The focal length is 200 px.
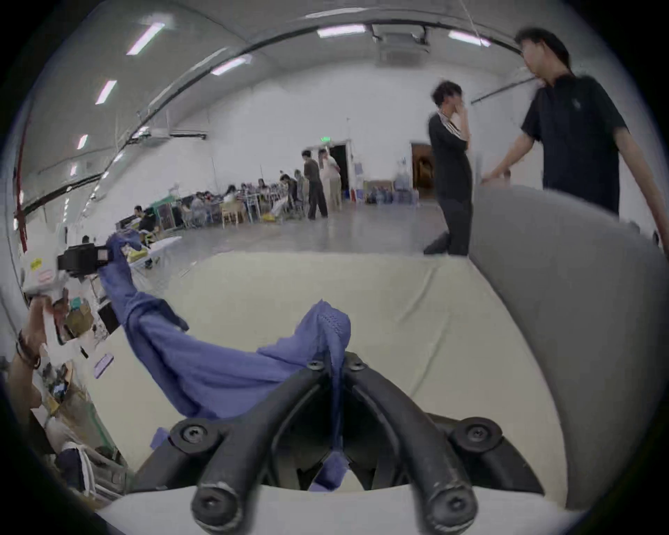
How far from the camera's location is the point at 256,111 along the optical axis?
18.602 ft

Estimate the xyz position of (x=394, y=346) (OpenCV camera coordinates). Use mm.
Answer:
(197, 259, 597)

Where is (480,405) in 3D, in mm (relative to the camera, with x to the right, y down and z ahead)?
(391, 370, 345)

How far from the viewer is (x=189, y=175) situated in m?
7.26

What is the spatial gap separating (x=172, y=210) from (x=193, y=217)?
64.49 inches

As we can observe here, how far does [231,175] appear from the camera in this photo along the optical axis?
22.997 ft

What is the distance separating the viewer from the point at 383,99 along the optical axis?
4.87 meters

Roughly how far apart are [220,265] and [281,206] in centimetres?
357.0

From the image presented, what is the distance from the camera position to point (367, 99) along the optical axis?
16.256 feet

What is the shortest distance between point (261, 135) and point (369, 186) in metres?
4.55

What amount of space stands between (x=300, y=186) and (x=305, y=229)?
138.7 centimetres

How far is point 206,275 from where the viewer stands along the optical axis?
120.6 cm

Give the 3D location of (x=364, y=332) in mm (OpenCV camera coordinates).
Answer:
(109, 230, 677)

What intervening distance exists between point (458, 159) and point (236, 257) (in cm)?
180.4

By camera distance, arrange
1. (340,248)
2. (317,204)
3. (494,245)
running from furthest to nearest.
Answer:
(317,204), (340,248), (494,245)

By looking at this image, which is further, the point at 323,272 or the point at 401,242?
the point at 401,242

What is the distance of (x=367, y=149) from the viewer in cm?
580.4

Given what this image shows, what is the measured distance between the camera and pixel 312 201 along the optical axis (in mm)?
4542

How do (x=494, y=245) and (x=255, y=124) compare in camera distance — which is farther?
(x=255, y=124)

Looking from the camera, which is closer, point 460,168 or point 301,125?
point 460,168

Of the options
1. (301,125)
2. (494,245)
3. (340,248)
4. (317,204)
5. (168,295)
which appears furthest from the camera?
(301,125)

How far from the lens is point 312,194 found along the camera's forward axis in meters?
4.48

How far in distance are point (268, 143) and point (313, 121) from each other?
6.222ft
